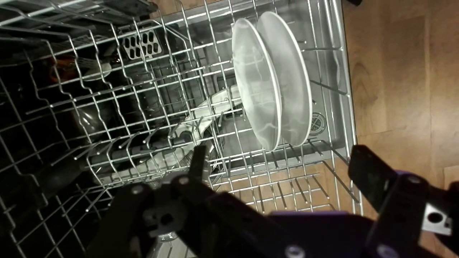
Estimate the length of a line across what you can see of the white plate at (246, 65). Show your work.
Actual span ≈ 18.6 cm
Edge pixels: (240, 18), (275, 148)
Span in pixels = √((275 - 240)² + (148 - 18)²) = 135 px
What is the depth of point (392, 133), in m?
1.10
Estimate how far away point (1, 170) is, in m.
0.41
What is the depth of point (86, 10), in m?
0.38
